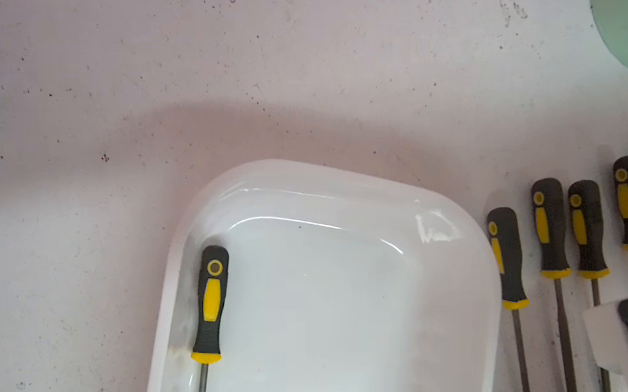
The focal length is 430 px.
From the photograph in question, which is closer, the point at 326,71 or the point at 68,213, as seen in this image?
the point at 68,213

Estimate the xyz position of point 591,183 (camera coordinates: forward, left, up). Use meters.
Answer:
(0.302, -0.182, 0.005)

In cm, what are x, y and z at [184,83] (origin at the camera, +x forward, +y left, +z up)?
(26.6, 7.8, 6.1)

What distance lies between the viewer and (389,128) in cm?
29.3

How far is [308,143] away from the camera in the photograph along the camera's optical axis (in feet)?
0.911

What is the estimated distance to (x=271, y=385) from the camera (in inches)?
9.76

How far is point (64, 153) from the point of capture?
0.243 metres

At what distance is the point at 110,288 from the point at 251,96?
13.6cm

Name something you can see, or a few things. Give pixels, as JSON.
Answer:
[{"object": "white storage box", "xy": [337, 192]}]

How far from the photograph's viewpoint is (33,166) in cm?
23.8

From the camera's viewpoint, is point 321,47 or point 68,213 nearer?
point 68,213

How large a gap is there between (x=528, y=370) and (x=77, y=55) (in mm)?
339

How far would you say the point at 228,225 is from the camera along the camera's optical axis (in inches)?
10.04

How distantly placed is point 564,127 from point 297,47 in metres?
0.195

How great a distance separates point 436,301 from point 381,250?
45 mm

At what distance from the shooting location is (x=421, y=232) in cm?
25.4

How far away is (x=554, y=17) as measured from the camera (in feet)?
1.098

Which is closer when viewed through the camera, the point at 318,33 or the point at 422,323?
the point at 422,323
